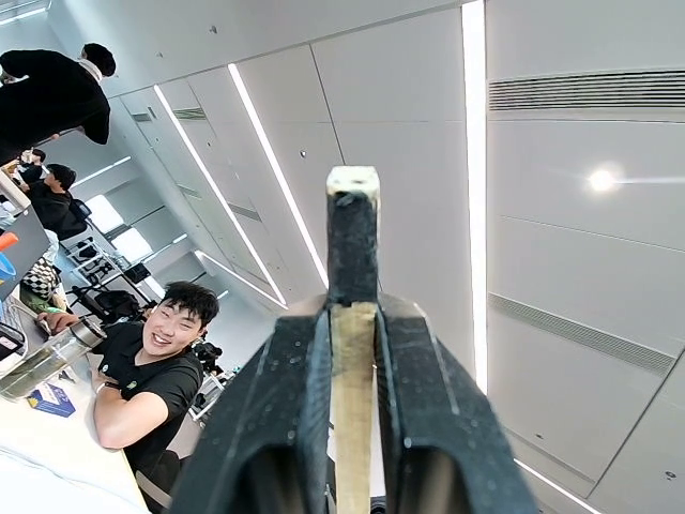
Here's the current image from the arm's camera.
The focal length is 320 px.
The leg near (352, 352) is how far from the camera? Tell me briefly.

It's roughly 0.1 metres from the lens.

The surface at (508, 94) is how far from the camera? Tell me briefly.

It's roughly 1.6 metres from the lens.

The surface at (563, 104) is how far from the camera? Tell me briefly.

It's roughly 1.5 metres from the lens.

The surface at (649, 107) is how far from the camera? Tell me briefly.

It's roughly 1.3 metres from the lens.

